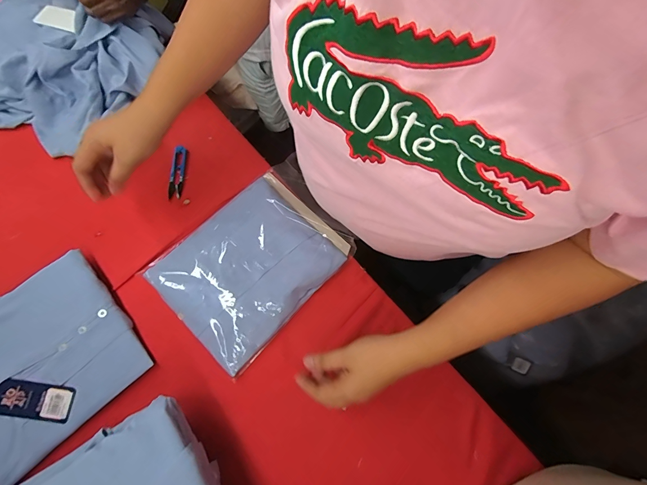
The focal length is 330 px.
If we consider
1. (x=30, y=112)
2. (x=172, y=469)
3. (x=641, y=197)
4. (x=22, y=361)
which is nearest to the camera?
(x=641, y=197)

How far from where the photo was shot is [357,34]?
0.185 meters

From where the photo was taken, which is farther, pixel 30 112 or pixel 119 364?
pixel 30 112

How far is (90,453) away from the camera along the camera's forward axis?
328 millimetres

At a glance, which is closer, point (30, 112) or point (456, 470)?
point (456, 470)

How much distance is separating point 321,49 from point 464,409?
0.505 metres

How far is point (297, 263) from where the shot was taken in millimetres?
501

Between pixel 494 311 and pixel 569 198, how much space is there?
19.1cm

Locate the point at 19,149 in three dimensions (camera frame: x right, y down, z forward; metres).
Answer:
(-0.521, -0.160, 0.558)

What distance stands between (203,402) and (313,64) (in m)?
0.447

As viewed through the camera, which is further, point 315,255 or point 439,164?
point 315,255

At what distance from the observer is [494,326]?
35.3 centimetres

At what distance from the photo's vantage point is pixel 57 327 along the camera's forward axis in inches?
17.66

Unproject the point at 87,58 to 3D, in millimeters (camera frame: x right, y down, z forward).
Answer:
(-402, -314, 554)

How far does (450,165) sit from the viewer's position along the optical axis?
8.69 inches

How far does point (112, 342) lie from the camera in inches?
17.99

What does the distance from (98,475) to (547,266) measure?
1.614 feet

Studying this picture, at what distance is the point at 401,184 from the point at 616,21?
5.72 inches

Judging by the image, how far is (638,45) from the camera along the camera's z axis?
5.22 inches

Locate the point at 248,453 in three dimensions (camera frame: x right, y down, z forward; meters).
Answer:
(-0.104, 0.290, 0.447)

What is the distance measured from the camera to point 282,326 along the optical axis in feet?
1.627

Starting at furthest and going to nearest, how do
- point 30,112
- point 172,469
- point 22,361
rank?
1. point 30,112
2. point 22,361
3. point 172,469

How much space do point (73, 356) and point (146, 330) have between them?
3.69 inches
